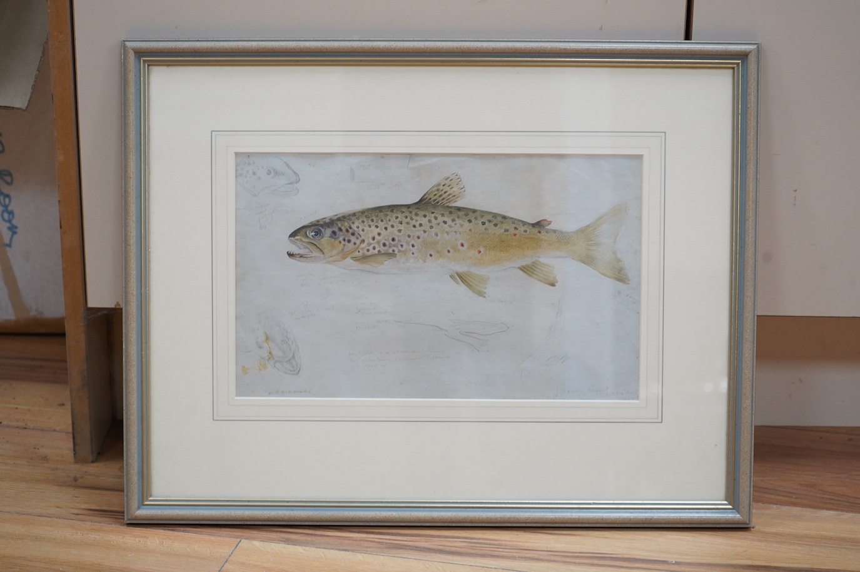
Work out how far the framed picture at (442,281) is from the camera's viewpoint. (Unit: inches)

about 23.2 in

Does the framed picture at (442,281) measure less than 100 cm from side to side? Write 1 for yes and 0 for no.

1

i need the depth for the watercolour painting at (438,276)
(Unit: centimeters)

about 58.9 cm

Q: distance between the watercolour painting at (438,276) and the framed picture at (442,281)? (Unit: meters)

about 0.006 m

